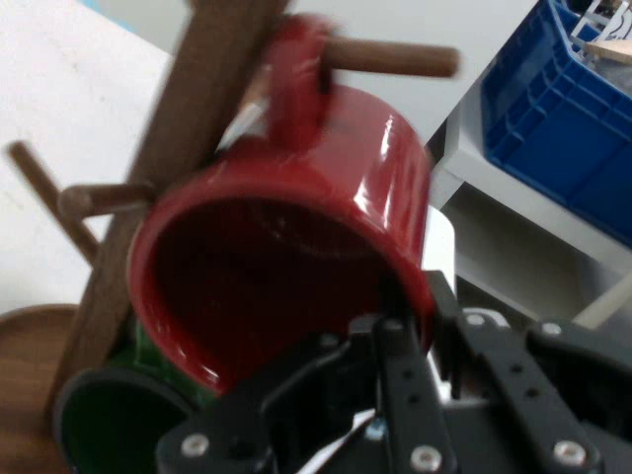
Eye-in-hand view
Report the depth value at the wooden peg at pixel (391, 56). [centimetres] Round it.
The depth is 16cm.
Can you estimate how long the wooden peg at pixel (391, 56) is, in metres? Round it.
It comes to about 0.04m.
